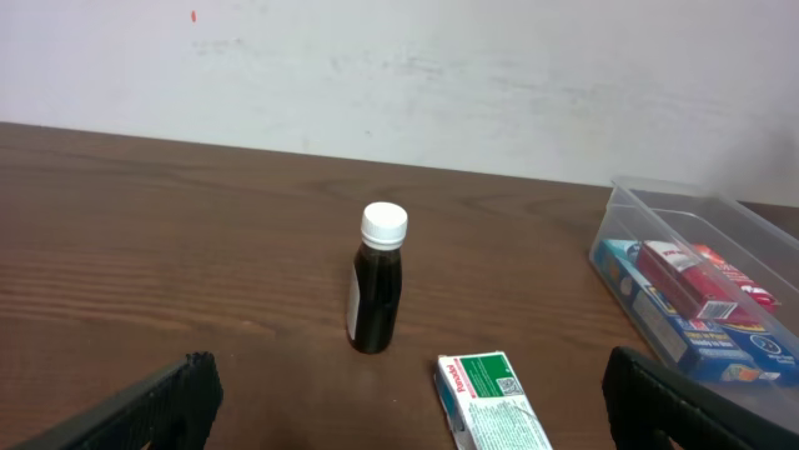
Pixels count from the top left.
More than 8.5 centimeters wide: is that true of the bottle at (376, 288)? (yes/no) no
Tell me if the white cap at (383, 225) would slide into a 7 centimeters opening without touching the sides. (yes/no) yes
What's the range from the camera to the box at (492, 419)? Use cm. Estimated at 24.2 centimeters.
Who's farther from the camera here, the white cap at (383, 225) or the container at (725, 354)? The farther one is the container.
